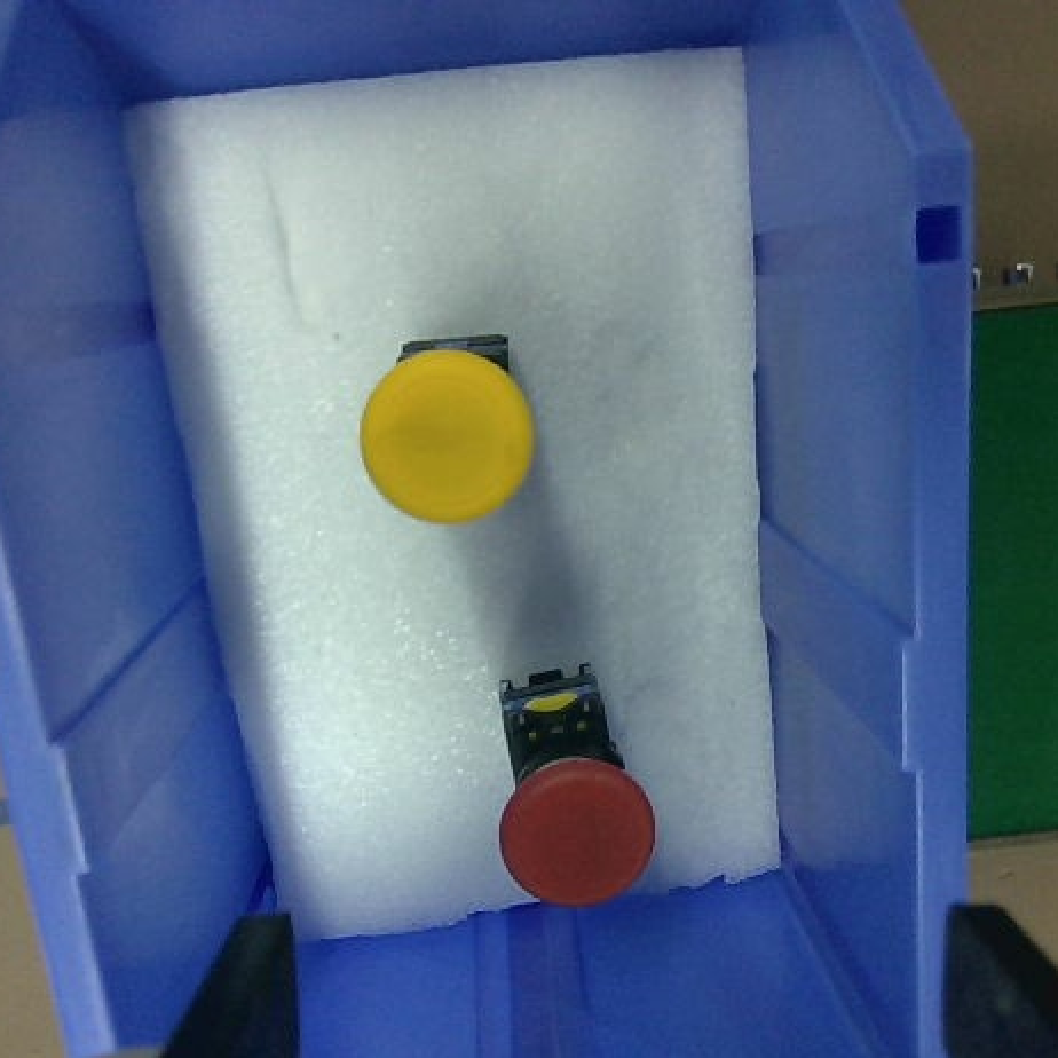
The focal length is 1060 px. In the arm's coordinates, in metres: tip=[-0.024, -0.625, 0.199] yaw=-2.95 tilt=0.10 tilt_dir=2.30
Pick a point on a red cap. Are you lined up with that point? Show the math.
Red cap: pixel (580, 818)
Where the gripper would land: (542, 631)
Error right in the image ≈ 0.004 m
Error up in the image ≈ -0.025 m
Image right, in the arm's axes = (cos(yaw), sin(yaw)) = (cos(-2.95), sin(-2.95)) = (-0.982, -0.190)
Image up, in the arm's axes = (-sin(yaw), cos(yaw)) = (0.190, -0.982)
Move = error right × image right + error up × image up = 0.004 × (-0.982, -0.190) + (-0.025) × (0.190, -0.982) = (-0.009, 0.024) m
New position = tip + move = (-0.024, -0.625) + (-0.009, 0.024) = (-0.033, -0.601) m
Length of the move = √((-0.009)² + 0.024²) = 0.026 m
Lined up (within 0.02 m)? 0.026 ≥ 0.02, so no
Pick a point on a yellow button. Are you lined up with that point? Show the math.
Yellow button: pixel (447, 422)
Where the gripper would land: (542, 631)
Error right in the image ≈ -0.024 m
Error up in the image ≈ 0.071 m
Image right, in the arm's axes = (cos(yaw), sin(yaw)) = (cos(-2.95), sin(-2.95)) = (-0.982, -0.190)
Image up, in the arm's axes = (-sin(yaw), cos(yaw)) = (0.190, -0.982)
Move = error right × image right + error up × image up = -0.024 × (-0.982, -0.190) + 0.071 × (0.190, -0.982) = (0.037, -0.065) m
New position = tip + move = (-0.024, -0.625) + (0.037, -0.065) = (0.013, -0.690) m
Length of the move = √(0.037² + (-0.065)²) = 0.075 m
Lined up (within 0.02 m)? 0.075 ≥ 0.02, so no
